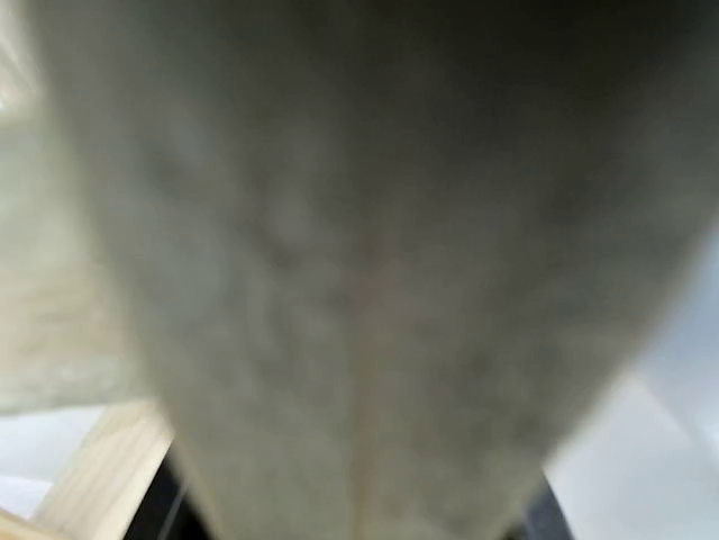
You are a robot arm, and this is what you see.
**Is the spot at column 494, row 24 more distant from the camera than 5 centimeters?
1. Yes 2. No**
1.

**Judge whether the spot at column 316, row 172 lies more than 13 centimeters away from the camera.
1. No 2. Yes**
1.

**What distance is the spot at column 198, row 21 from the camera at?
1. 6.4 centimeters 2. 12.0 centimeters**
1.

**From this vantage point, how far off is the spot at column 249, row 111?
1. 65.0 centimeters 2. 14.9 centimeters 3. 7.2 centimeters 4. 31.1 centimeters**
3.

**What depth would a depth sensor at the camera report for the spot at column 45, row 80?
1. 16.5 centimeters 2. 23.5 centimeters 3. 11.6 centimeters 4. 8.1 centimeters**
4.

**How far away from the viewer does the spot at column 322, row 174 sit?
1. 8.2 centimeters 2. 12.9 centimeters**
1.

